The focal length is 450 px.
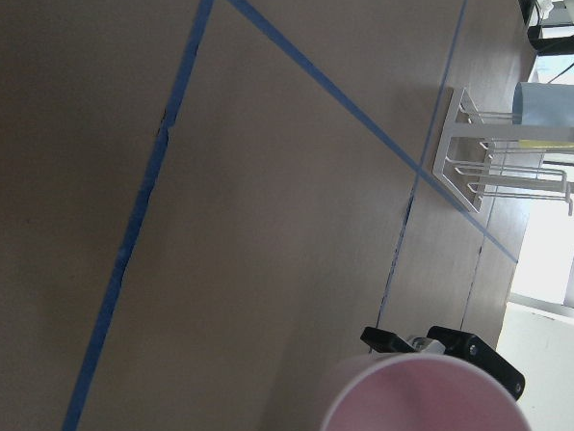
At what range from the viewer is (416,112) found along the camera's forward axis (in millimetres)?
563

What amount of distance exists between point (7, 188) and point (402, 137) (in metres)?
0.435

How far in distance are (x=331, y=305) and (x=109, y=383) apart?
256mm

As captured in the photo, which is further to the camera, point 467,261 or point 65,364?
point 467,261

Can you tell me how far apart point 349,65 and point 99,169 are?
26.8 centimetres

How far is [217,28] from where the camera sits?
29.9 cm

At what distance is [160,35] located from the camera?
0.267 metres

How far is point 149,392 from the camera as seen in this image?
30.5cm

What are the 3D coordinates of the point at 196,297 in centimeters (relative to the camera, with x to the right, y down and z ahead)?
(-6.6, 6.0, 32.5)

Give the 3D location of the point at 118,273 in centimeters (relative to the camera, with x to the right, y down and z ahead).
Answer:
(-10.2, 3.5, 27.1)

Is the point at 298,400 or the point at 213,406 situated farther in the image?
the point at 298,400

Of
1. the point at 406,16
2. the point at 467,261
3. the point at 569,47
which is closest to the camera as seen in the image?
the point at 406,16

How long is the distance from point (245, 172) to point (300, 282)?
5.37 inches

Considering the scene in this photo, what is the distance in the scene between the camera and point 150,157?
27.5 centimetres

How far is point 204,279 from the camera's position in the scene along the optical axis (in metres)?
0.328

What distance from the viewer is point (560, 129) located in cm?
55.6

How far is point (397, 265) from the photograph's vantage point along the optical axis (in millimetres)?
596

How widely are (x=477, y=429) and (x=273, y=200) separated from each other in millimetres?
219

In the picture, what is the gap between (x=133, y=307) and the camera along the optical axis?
0.931 ft

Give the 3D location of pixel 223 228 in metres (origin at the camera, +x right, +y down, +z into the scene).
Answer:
(-0.047, 0.010, 0.334)

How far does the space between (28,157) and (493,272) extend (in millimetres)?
1028

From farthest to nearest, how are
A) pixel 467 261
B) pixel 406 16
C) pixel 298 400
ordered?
pixel 467 261, pixel 406 16, pixel 298 400
